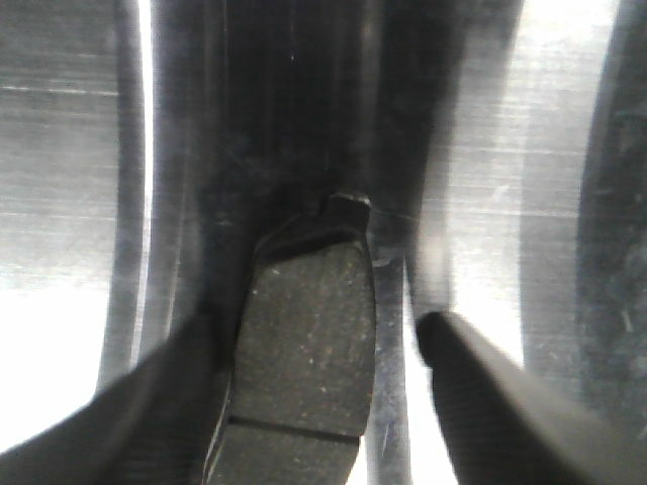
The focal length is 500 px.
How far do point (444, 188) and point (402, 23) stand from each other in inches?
1.59

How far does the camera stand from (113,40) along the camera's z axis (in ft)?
0.367

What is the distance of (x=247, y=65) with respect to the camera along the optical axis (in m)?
0.115

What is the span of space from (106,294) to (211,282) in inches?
1.13

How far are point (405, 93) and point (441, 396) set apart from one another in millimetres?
69

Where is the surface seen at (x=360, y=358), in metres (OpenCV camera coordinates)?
(0.008, 0.029, 0.109)

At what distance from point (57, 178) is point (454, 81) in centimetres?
9.9

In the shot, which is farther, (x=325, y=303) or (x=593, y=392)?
(x=593, y=392)

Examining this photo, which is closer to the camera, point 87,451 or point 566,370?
point 87,451

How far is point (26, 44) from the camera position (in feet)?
0.366

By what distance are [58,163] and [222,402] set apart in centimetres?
7.0

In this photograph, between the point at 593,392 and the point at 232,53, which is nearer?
the point at 232,53

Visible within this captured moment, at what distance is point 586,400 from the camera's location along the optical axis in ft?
0.473

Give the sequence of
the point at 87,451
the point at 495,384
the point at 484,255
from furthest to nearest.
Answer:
the point at 484,255 → the point at 495,384 → the point at 87,451

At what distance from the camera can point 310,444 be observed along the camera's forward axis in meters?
0.117

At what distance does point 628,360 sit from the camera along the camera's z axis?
0.142 metres

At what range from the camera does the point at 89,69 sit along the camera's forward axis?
114 mm

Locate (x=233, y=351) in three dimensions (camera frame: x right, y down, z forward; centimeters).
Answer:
(-2.0, 2.8, 11.2)

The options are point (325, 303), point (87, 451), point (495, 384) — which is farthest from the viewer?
point (325, 303)

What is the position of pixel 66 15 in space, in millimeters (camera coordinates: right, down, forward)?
(-56, -46, 110)

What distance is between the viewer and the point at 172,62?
0.115m

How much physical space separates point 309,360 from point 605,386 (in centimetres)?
9.2

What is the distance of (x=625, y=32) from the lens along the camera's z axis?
11.4 cm
